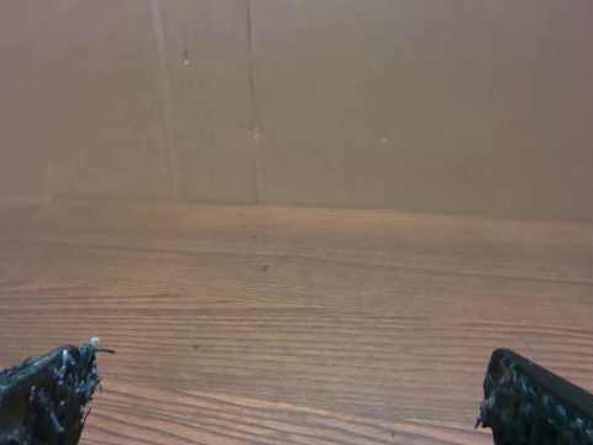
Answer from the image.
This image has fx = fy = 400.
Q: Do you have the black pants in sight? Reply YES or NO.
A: NO.
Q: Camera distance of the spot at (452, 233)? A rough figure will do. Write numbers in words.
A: Twenty-two inches.
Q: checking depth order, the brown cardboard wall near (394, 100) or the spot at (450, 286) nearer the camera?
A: The spot at (450, 286).
